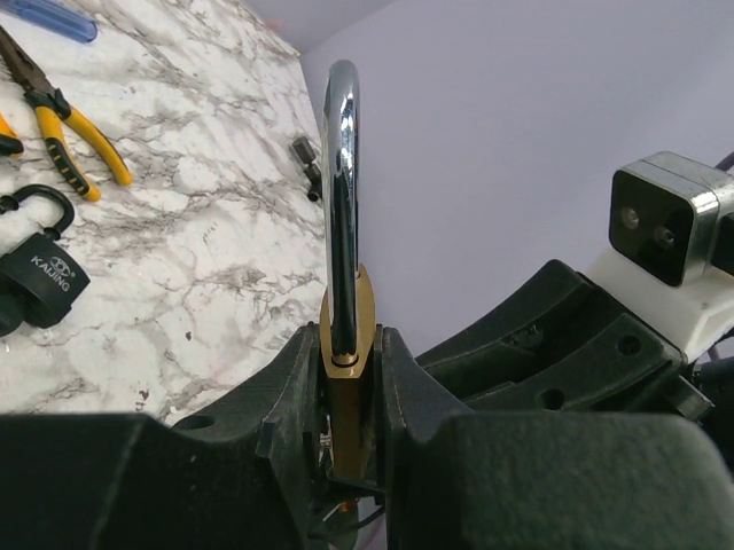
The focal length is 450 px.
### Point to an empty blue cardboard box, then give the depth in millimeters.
not in view

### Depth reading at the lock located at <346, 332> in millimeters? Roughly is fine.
113 millimeters

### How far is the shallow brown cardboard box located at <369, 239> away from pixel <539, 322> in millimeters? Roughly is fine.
shallow brown cardboard box not found

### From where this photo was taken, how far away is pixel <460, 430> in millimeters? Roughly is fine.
39 millimeters

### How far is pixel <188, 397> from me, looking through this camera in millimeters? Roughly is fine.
436 millimeters

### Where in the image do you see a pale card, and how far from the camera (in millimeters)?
pale card not visible

